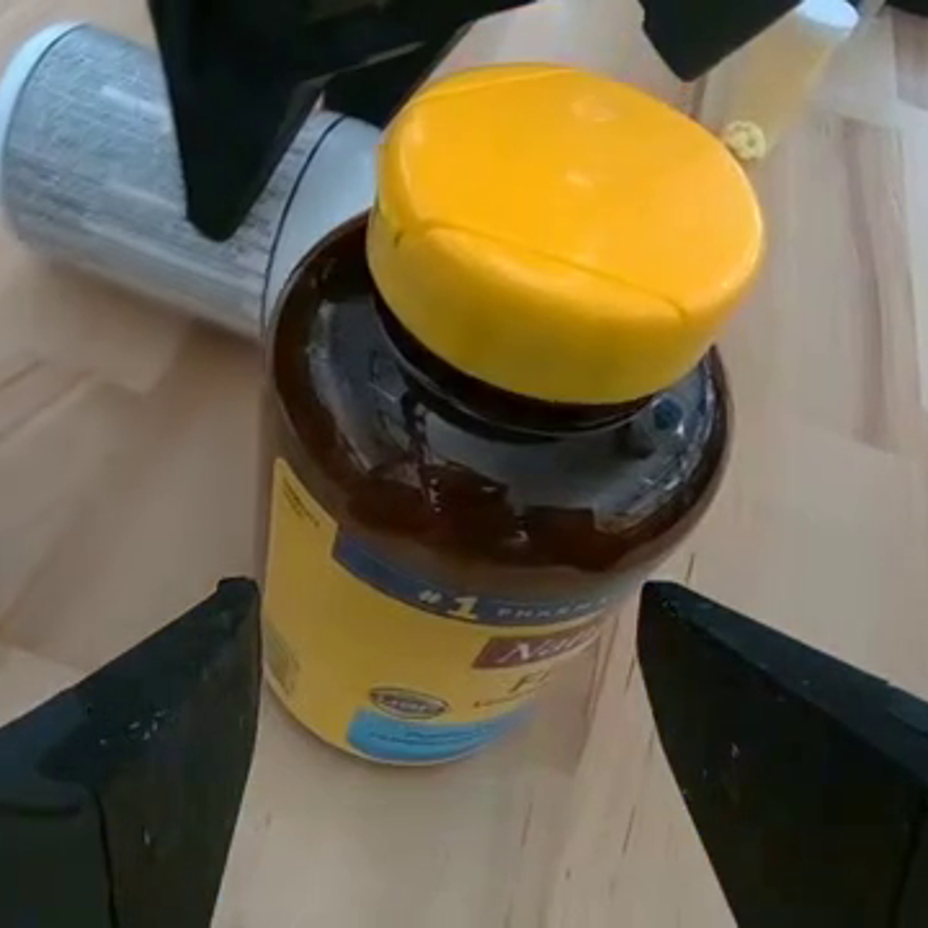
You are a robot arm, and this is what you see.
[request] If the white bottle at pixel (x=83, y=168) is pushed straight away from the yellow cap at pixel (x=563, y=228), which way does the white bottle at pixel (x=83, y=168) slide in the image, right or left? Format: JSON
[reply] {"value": "left"}
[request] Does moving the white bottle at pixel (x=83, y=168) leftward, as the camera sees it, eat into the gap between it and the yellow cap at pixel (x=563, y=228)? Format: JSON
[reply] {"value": "no"}
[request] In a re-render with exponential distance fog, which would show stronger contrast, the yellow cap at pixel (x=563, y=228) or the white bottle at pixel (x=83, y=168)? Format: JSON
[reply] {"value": "the yellow cap"}
